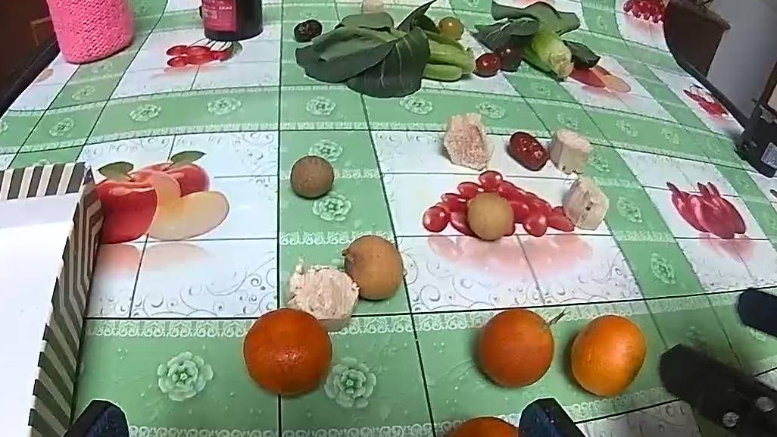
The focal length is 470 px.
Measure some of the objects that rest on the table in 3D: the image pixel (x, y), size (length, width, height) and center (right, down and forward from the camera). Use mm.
1. orange fruit: [288, 351]; [29, 28, 25]; [-36, 51, 164] mm
2. orange fruit: [516, 347]; [29, 25, 28]; [50, 53, 176] mm
3. round brown fruit: [372, 261]; [22, 21, 23]; [-7, 24, 200] mm

